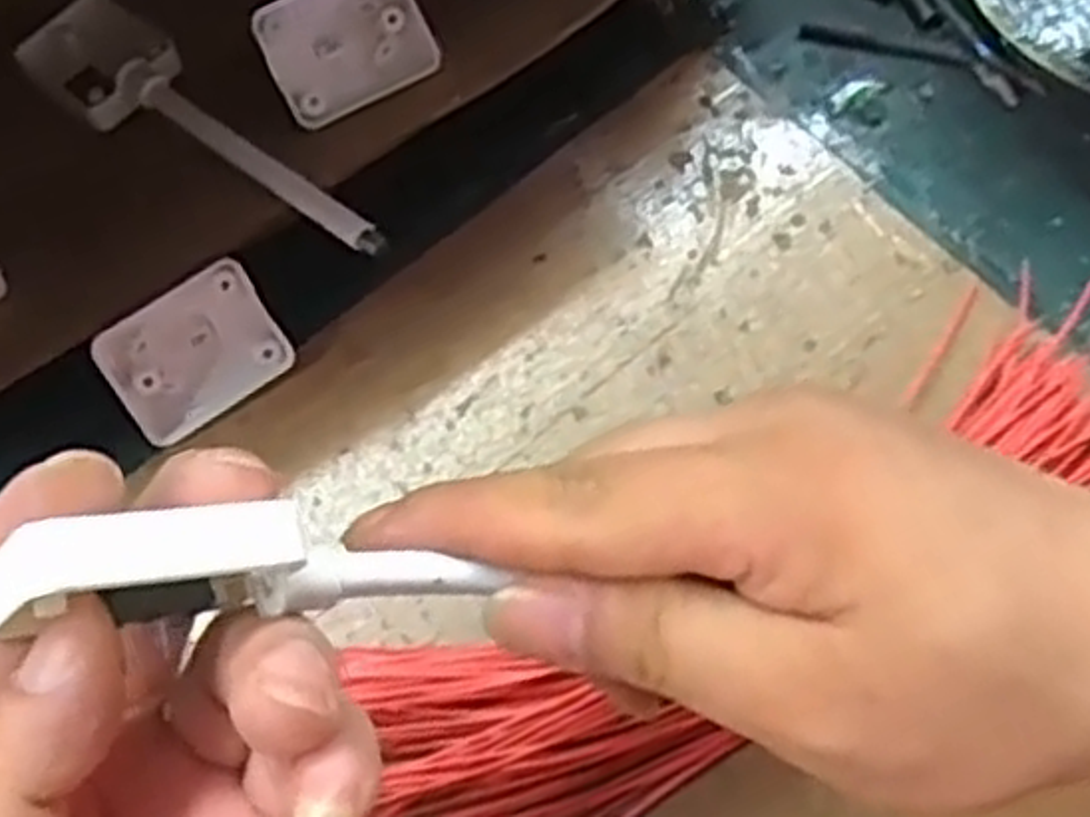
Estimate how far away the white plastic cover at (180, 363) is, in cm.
36.7
